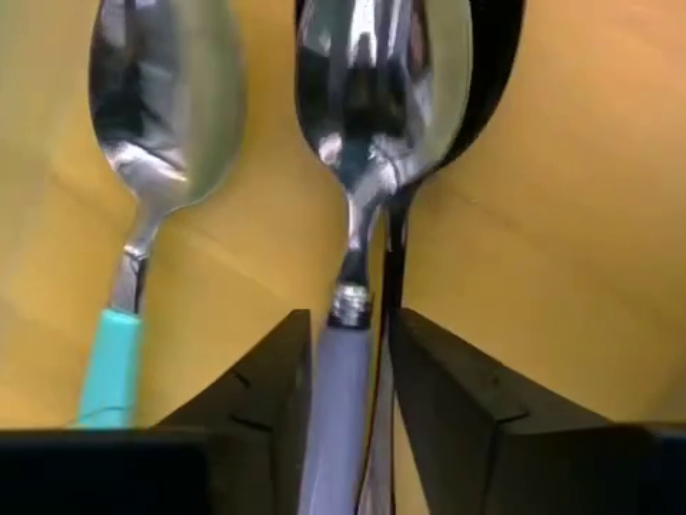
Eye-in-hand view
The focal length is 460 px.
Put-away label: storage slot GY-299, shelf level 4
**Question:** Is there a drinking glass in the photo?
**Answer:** No, there isn't.

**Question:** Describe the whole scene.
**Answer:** Shiny metal spoons lie on a yellowish surface, one with a teal handle on the left and one with a pale greyish handle near the middle. Dark gripper fingers reach in from the bottom on either side of the pale handle. A dark shape and another metallic handle can be seen beside the middle spoon.

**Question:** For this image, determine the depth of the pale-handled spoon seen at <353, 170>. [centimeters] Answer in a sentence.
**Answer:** The pale-handled spoon seen at <353, 170> sits about 9.7 cm away.

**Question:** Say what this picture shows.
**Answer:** A dark gripper is positioned around the pale handle of a metal spoon on a yellowish surface, with a teal-handled spoon to the left.

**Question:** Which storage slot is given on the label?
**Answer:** GY-299

